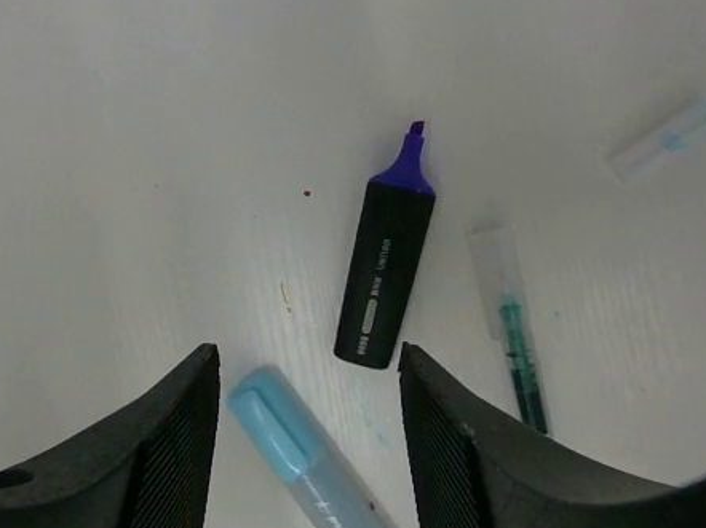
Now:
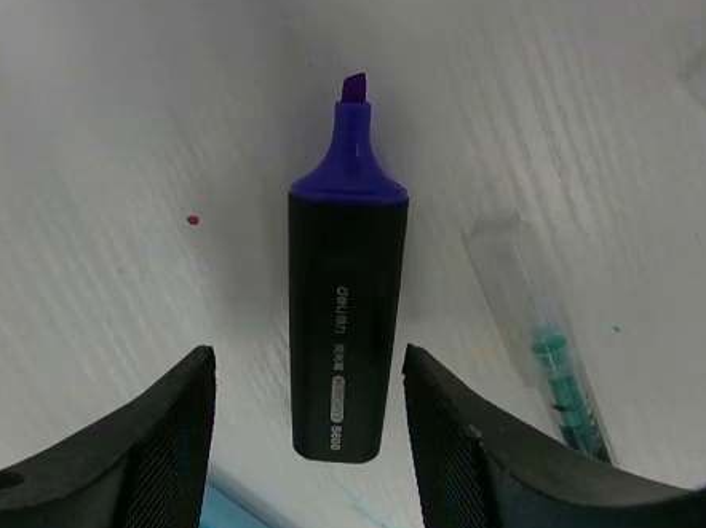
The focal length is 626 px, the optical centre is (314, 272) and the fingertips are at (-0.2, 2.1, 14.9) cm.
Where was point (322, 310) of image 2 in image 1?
[371, 256]
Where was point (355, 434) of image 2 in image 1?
[375, 345]
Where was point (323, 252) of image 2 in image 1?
[381, 216]
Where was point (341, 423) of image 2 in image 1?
[368, 334]
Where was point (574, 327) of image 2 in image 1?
[528, 303]
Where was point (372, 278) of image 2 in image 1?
[407, 239]
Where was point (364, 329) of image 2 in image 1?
[397, 270]
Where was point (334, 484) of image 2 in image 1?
[353, 388]
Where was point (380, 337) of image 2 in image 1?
[404, 279]
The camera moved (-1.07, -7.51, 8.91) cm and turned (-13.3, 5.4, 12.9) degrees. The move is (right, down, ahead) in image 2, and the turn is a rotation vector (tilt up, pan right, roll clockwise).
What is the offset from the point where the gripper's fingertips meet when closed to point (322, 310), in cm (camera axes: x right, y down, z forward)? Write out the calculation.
Same point in image 1: (371, 256)
Lens distortion: small
With the camera's turn undone = (371, 256) rotated by (13.3, -5.4, -12.9) degrees = (291, 102)
Parallax in y = 102 − 310 = -208 px
Pixels from centre = 102 − 272 = -170 px
Depth = (focal length × move down − pixels from centre × move ahead) / parallax = (626 × (-7.51) − (-170) × 8.91) / (-208) = (-4701.26 − (-1514.7)) / (-208) = -3186.56 / (-208) = 15.3 cm
Right of the camera = (x − centre x) × depth / focal length = (322 − 314) × 15.3 / 626 = 0.2 cm
Down from the camera = (y − centre y) × depth / focal length = (310 − 272) × 15.3 / 626 = 0.9 cm
Offset = (right, down, depth) − fingertips = (0.2, 0.9, 15.3) − (-0.2, 2.1, 14.9) = (0.4, -1.2, 0.4) cm
Between the fingers? maybe
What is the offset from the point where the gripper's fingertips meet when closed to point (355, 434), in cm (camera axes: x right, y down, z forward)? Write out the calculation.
Same point in image 1: (375, 345)
Lens distortion: small
With the camera's turn undone = (375, 345) rotated by (13.3, -5.4, -12.9) degrees = (314, 191)
Parallax in y = 191 − 434 = -243 px
Pixels from centre = 191 − 272 = -81 px
Depth = (focal length × move down − pixels from centre × move ahead) / parallax = (626 × (-7.51) − (-81) × 8.91) / (-243) = (-4701.26 − (-721.71)) / (-243) = -3979.55 / (-243) = 16.4 cm
Right of the camera = (x − centre x) × depth / focal length = (355 − 314) × 16.4 / 626 = 1.1 cm
Down from the camera = (y − centre y) × depth / focal length = (434 − 272) × 16.4 / 626 = 4.2 cm
Offset = (right, down, depth) − fingertips = (1.1, 4.2, 16.4) − (-0.2, 2.1, 14.9) = (1.3, 2.1, 1.5) cm
Between the fingers? no
